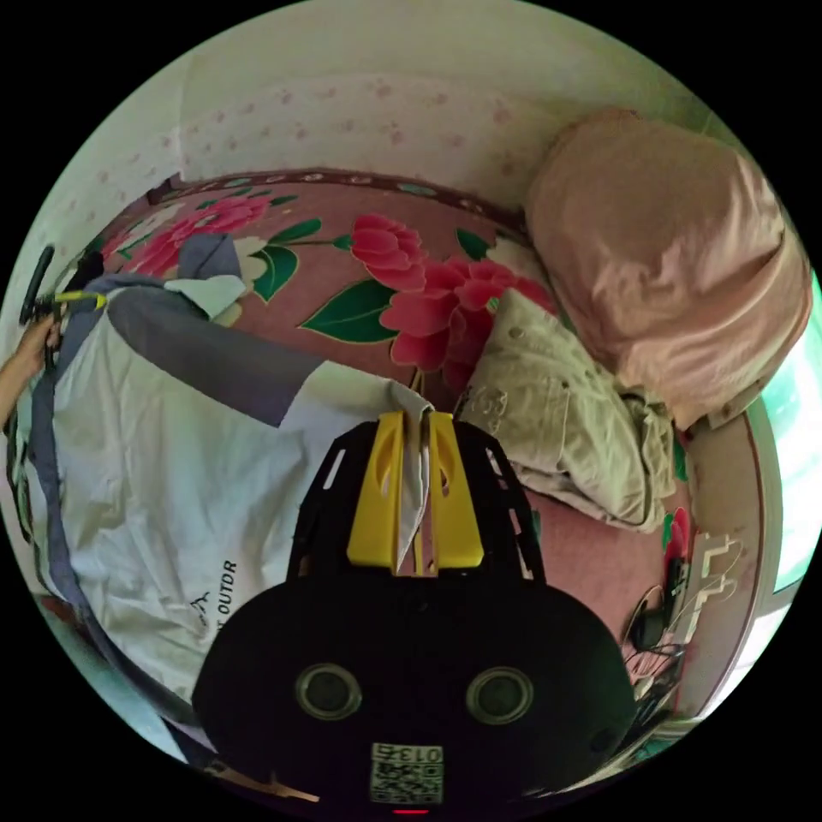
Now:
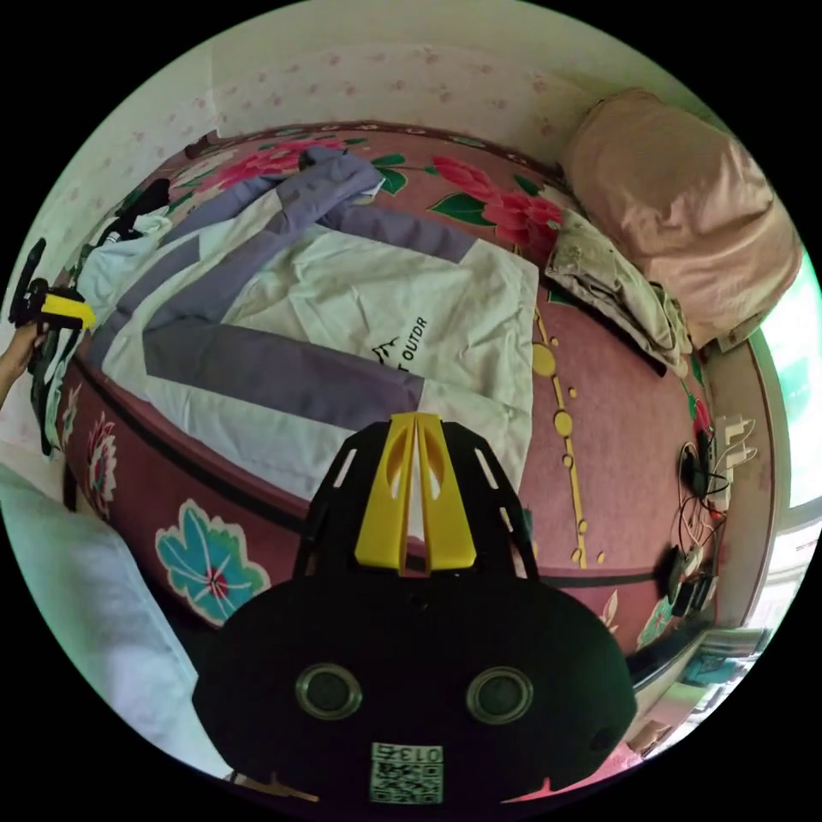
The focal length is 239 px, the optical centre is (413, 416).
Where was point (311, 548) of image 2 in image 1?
on the gripper
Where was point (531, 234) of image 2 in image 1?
[452, 338]
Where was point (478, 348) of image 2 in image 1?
hidden
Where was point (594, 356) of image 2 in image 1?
hidden
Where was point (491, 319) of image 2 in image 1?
hidden
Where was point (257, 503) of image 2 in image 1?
out of view
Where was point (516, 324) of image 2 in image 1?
hidden
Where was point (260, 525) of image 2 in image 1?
out of view
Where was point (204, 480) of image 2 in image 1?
out of view
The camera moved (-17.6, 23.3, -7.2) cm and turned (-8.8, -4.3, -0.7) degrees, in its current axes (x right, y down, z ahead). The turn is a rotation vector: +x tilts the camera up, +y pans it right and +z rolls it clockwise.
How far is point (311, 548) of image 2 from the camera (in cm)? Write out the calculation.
Match in image 1: it moves with the camera, so can't triangulate
Estimated depth ≈ 6.1 cm
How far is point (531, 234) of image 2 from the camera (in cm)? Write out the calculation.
Match in image 1: (452, 338)
Lens distortion: too large to triangulate
Estimated depth ≈ 41.7 cm
